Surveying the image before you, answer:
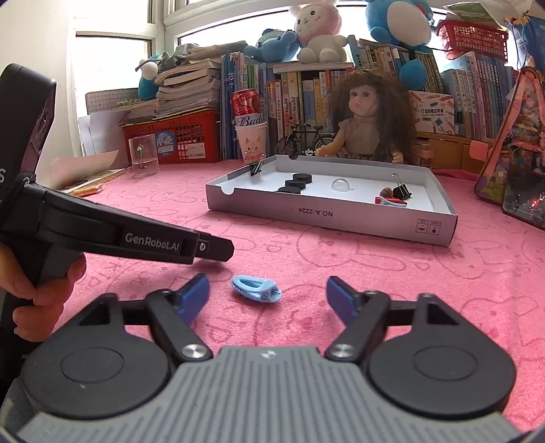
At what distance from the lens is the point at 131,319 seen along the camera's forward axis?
0.260 ft

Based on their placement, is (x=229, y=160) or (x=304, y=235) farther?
(x=229, y=160)

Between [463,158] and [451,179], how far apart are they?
73mm

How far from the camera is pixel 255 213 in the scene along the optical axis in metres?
0.305

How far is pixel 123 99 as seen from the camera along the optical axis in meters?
0.725

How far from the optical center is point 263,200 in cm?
29.2

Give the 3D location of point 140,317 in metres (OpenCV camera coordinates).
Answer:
(-0.048, 0.037, 0.081)

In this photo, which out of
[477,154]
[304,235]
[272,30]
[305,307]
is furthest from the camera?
[272,30]

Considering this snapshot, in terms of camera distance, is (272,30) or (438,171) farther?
(272,30)

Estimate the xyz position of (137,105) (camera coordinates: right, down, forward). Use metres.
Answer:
(-0.403, -0.341, 0.652)

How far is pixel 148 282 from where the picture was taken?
0.196 m

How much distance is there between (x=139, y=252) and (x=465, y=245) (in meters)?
0.294

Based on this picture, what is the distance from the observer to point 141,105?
648 mm

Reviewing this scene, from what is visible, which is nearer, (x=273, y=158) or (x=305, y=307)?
(x=305, y=307)

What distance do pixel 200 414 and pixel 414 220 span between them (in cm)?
24.7

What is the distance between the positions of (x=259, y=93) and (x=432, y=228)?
0.555m

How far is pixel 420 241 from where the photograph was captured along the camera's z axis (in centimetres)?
22.9

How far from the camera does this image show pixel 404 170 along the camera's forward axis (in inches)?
16.01

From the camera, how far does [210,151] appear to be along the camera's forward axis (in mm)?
671

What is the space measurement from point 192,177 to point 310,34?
512 millimetres

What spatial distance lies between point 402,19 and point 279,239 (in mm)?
643

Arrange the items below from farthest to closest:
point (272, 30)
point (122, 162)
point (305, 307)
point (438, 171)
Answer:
point (122, 162), point (272, 30), point (438, 171), point (305, 307)

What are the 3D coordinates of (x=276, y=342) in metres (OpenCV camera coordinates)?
(0.005, 0.076, 0.139)
